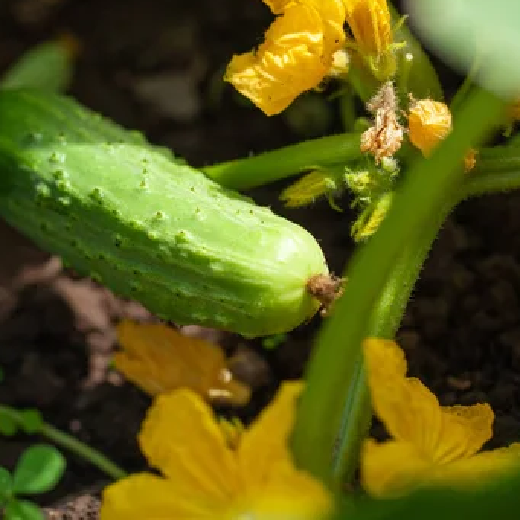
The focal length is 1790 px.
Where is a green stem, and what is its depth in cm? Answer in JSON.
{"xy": [369, 287], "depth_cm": 35.1}
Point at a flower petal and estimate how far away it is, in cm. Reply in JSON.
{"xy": [176, 363], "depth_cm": 45.2}
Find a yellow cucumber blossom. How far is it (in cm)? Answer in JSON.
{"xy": [426, 433], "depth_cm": 35.7}
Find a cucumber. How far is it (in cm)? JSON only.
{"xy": [139, 218], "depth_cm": 43.5}
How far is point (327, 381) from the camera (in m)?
0.353
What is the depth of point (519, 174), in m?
0.425
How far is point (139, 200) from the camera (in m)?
0.438
